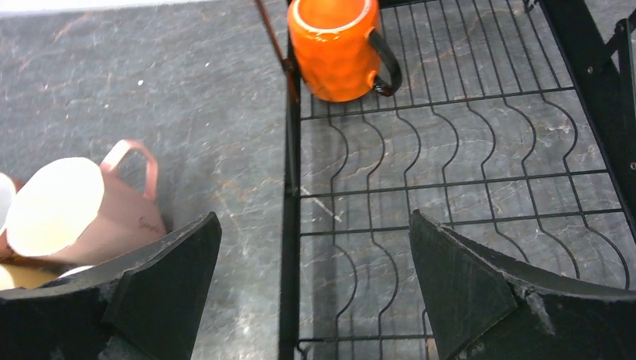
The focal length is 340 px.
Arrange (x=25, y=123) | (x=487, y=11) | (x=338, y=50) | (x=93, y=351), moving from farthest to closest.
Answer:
(x=25, y=123) > (x=487, y=11) > (x=338, y=50) > (x=93, y=351)

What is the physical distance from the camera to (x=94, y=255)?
27.3 cm

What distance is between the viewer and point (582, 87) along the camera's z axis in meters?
0.315

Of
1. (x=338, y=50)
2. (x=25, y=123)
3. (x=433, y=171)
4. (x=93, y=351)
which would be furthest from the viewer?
(x=25, y=123)

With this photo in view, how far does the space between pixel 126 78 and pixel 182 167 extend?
0.608ft

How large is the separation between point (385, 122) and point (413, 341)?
0.714 ft

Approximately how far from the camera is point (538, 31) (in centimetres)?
36.1

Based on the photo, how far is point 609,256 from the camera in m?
0.262

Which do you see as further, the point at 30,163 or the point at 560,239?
the point at 30,163

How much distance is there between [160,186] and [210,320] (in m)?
0.165

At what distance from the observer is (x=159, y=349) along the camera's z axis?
92 millimetres

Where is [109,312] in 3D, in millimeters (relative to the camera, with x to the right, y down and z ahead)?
(-44, 28, 70)

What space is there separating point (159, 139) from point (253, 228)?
0.178 metres

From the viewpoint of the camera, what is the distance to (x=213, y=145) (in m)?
0.397

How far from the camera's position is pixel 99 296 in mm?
67

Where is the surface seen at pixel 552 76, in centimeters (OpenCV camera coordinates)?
(23.4, -10.4, 33.3)

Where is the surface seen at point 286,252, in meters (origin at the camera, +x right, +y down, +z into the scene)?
(-0.025, 0.058, 0.267)

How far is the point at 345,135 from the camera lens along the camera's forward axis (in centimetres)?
37.1

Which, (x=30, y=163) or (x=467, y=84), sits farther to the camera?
(x=30, y=163)

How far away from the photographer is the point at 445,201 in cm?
30.6

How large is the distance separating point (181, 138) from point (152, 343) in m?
0.357

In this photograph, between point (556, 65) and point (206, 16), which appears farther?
point (206, 16)

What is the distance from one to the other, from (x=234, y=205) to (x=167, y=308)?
269 millimetres
